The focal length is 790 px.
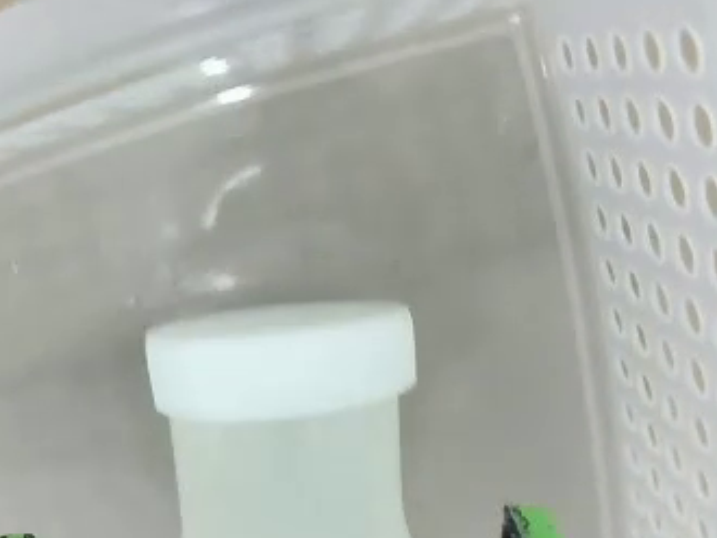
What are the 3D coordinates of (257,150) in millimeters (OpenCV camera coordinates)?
(-22, -27, 174)

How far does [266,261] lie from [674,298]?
0.09 meters

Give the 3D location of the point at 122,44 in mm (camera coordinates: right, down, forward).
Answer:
(-31, -31, 100)

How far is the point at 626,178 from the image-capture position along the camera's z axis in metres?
0.15

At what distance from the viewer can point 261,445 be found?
0.14 meters

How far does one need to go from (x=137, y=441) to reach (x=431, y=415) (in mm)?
73

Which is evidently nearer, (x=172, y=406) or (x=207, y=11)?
(x=207, y=11)

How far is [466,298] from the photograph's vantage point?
0.19m

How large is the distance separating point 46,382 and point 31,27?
0.358 ft

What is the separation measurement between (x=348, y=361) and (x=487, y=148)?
0.07m

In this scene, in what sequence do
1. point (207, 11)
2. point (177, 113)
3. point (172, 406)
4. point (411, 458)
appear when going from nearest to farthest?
point (207, 11) < point (172, 406) < point (177, 113) < point (411, 458)

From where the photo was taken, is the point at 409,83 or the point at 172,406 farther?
the point at 409,83

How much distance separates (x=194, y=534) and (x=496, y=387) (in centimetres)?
8.6

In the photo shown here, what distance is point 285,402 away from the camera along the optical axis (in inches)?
5.19

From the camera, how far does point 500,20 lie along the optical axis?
17.0 cm

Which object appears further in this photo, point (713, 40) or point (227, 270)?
point (227, 270)

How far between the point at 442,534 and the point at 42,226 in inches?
5.07

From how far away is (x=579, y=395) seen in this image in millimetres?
196

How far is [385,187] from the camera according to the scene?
7.03 inches

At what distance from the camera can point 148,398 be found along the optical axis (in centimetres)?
18.4

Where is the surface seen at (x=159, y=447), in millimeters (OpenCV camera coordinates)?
(-49, 44, 187)

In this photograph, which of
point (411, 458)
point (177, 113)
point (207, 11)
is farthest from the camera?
point (411, 458)

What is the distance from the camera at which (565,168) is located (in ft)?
0.59
